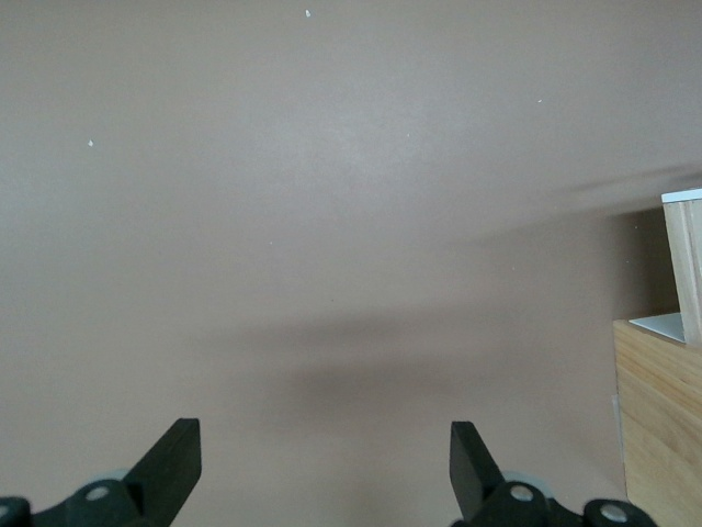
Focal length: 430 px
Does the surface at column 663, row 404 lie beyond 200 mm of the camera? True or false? True.
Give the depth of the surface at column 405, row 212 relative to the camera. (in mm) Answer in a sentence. The camera is separated from the surface at column 405, row 212 by 537 mm.
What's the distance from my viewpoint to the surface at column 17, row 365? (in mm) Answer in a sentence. The scene depth at the surface at column 17, row 365 is 573 mm.
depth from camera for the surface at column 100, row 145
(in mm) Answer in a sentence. In camera coordinates, the surface at column 100, row 145 has a depth of 534 mm.
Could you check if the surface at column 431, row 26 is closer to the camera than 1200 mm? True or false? True.
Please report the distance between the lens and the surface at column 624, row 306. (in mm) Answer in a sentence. In camera coordinates, the surface at column 624, row 306 has a depth of 547 mm.
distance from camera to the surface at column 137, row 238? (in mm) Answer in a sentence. The distance between the lens and the surface at column 137, row 238 is 548 mm.
